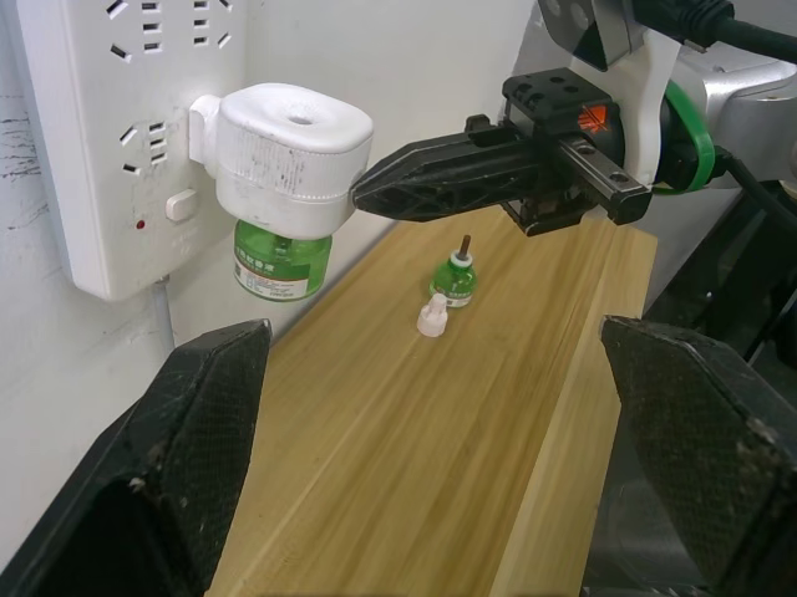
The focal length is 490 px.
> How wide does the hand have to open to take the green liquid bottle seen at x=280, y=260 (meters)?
0.04m.
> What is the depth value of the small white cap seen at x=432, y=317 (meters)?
0.46m.
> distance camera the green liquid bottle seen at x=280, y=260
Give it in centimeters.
21cm.
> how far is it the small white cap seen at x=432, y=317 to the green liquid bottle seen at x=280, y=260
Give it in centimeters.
26cm.
